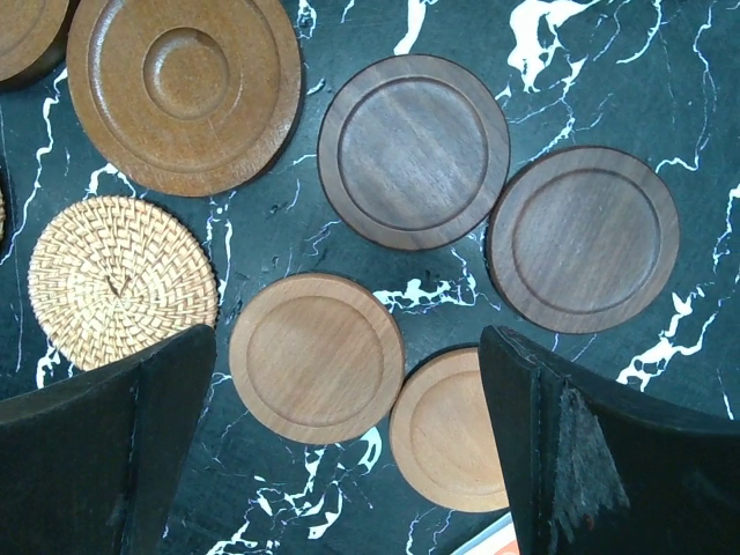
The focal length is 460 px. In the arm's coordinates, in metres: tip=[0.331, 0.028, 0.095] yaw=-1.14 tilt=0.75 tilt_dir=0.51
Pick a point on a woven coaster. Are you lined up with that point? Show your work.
Woven coaster: pixel (121, 280)
Going straight down, the gripper lands at: (361, 296)
Offset right in the image ≈ -0.121 m
Offset up in the image ≈ 0.007 m
Image right, in the arm's axes = (cos(yaw), sin(yaw)) = (cos(-1.14), sin(-1.14)) = (0.418, -0.909)
Image up, in the arm's axes = (-sin(yaw), cos(yaw)) = (0.909, 0.418)
Move = offset right × image right + offset up × image up = -0.121 × (0.418, -0.909) + 0.007 × (0.909, 0.418) = (-0.044, 0.113) m
Goal = tip + move = (0.331, 0.028) + (-0.044, 0.113) = (0.287, 0.141) m
Length of the move = √((-0.044)² + 0.113²) = 0.121 m
Lined up (within 0.02 m)? 0.121 ≥ 0.02, so no
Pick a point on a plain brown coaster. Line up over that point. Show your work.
Plain brown coaster: pixel (443, 444)
Going straight down, the gripper lands at: (361, 296)
Offset right in the image ≈ 0.042 m
Offset up in the image ≈ -0.078 m
Image right, in the arm's axes = (cos(yaw), sin(yaw)) = (cos(-1.14), sin(-1.14)) = (0.418, -0.909)
Image up, in the arm's axes = (-sin(yaw), cos(yaw)) = (0.909, 0.418)
Move = offset right × image right + offset up × image up = 0.042 × (0.418, -0.909) + (-0.078) × (0.909, 0.418) = (-0.053, -0.071) m
Goal = tip + move = (0.331, 0.028) + (-0.053, -0.071) = (0.278, -0.043) m
Length of the move = √((-0.053)² + (-0.071)²) = 0.089 m
Lined up already (within 0.02 m)? 0.089 ≥ 0.02, so no
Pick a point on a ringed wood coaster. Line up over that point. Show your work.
Ringed wood coaster: pixel (414, 138)
Going straight down, the gripper lands at: (361, 296)
Offset right in the image ≈ 0.025 m
Offset up in the image ≈ 0.076 m
Image right, in the arm's axes = (cos(yaw), sin(yaw)) = (cos(-1.14), sin(-1.14)) = (0.418, -0.909)
Image up, in the arm's axes = (-sin(yaw), cos(yaw)) = (0.909, 0.418)
Move = offset right × image right + offset up × image up = 0.025 × (0.418, -0.909) + 0.076 × (0.909, 0.418) = (0.080, 0.009) m
Goal = tip + move = (0.331, 0.028) + (0.080, 0.009) = (0.411, 0.037) m
Length of the move = √(0.080² + 0.009²) = 0.081 m
Lined up already (within 0.02 m)? 0.081 ≥ 0.02, so no
